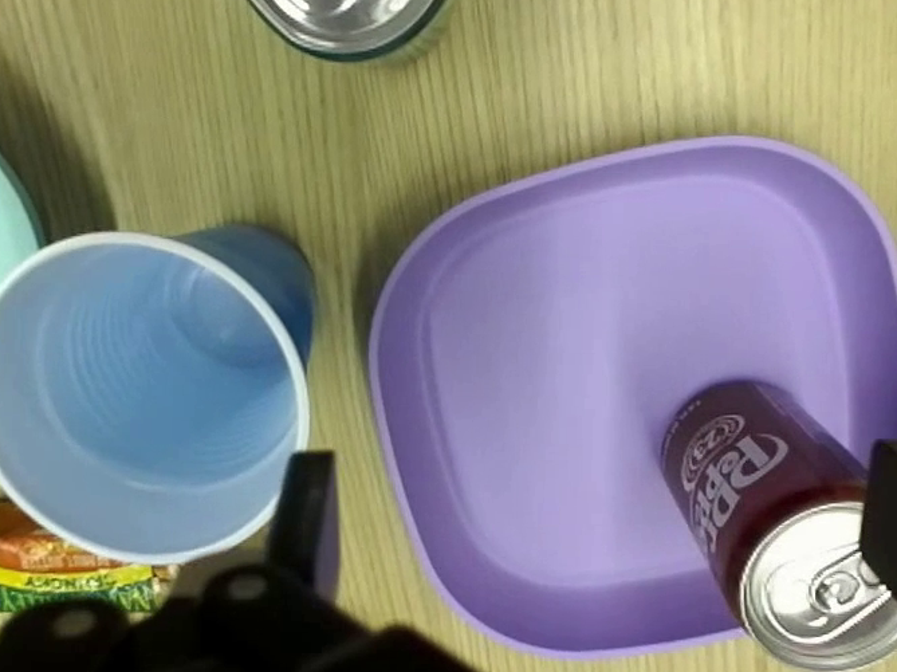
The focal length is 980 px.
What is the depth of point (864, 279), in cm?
34.2
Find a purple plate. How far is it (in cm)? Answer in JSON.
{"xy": [543, 306], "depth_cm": 36.3}
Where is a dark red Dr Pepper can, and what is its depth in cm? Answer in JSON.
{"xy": [731, 480], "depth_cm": 30.1}
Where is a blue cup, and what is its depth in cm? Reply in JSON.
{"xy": [141, 400], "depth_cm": 32.6}
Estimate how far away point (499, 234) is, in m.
0.355
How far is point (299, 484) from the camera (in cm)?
14.3
